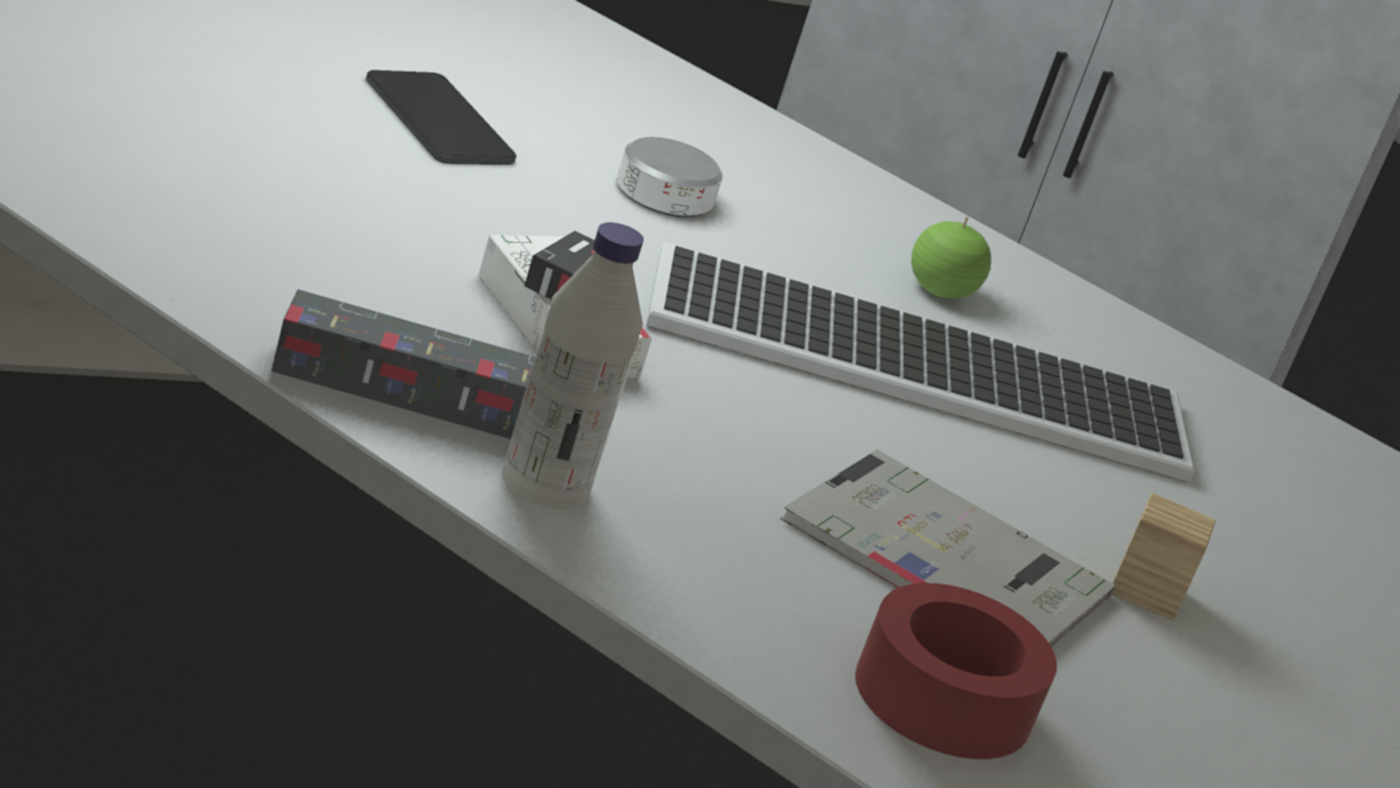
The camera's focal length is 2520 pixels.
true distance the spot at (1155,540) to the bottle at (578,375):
0.43 metres.
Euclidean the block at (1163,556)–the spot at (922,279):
0.43 metres.
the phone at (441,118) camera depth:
2.11 metres.
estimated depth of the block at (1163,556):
1.73 metres.
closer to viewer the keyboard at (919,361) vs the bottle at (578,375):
The bottle.
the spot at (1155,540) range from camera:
1.73 metres.
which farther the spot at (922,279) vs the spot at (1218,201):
The spot at (1218,201).
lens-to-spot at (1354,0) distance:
2.87 metres.
